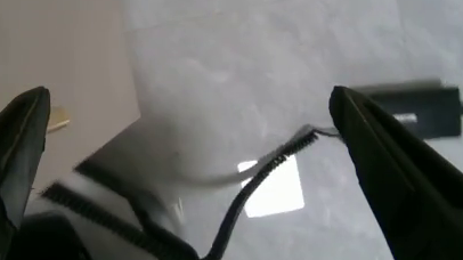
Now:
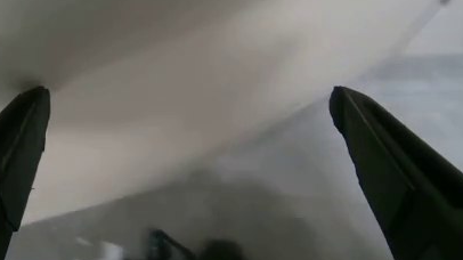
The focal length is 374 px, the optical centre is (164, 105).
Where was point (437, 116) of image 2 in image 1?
out of view
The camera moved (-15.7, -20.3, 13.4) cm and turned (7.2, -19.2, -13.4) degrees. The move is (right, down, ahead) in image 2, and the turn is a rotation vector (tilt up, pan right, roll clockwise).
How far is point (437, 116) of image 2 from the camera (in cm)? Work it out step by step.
Same point in image 1: out of view, so can't triangulate
Depth ≈ 59.6 cm
